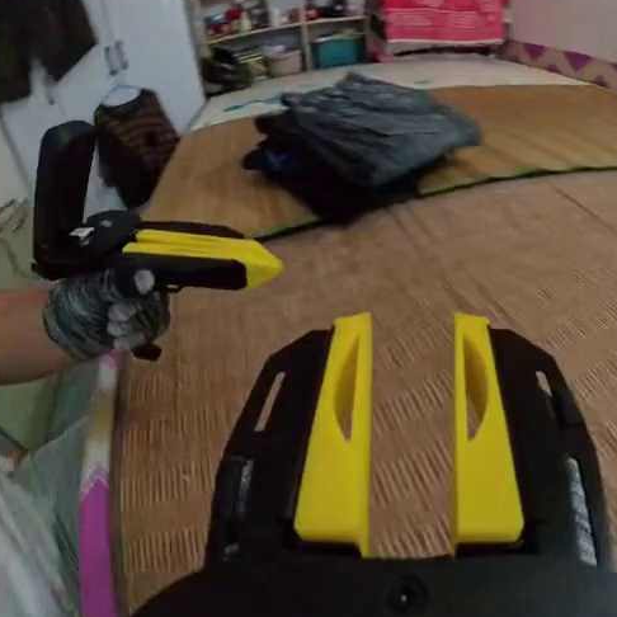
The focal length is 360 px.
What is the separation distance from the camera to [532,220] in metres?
0.494

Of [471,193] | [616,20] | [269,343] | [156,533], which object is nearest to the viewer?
[156,533]

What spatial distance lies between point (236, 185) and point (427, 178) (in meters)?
0.417

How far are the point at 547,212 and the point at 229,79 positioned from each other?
230.0cm

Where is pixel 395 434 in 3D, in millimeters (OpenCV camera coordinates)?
(74, 114, 304)

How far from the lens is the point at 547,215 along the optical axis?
497mm

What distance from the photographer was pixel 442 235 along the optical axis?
1.654 feet

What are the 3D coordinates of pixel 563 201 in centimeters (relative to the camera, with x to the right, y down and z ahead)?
(44.9, -20.5, 52.1)

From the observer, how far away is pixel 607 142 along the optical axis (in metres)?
0.708

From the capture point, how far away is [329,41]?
234.5 cm

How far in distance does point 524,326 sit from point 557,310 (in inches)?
2.25

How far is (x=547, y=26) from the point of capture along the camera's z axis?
1.569 metres

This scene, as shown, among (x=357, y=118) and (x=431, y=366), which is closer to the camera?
(x=431, y=366)

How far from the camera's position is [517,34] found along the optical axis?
1874 millimetres

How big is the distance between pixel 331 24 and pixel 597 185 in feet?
8.656

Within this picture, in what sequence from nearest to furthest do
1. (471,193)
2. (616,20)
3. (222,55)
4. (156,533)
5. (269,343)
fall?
(156,533) → (269,343) → (471,193) → (616,20) → (222,55)

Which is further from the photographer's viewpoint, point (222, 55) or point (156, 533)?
point (222, 55)

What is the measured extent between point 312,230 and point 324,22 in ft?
8.488

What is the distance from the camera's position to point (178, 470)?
0.338 metres

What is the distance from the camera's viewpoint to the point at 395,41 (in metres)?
2.082

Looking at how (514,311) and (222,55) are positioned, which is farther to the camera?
(222,55)

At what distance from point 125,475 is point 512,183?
76.1 cm

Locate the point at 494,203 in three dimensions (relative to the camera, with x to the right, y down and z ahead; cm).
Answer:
(31.1, -18.7, 54.5)
